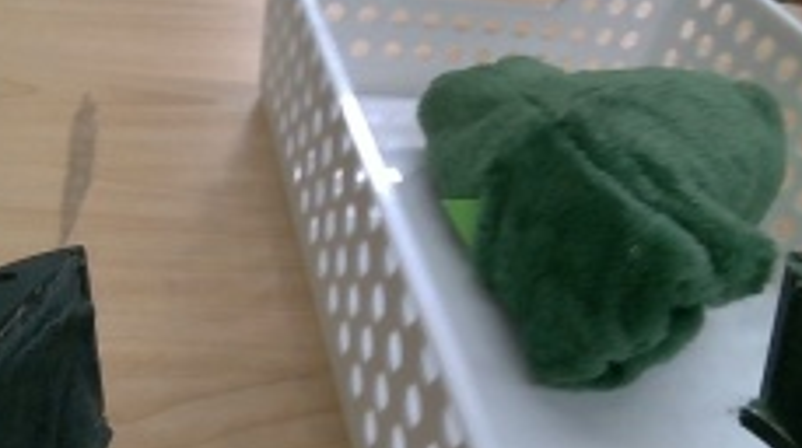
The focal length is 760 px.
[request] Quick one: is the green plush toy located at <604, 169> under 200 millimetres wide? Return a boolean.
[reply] True
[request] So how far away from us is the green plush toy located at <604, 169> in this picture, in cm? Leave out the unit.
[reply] 21.9
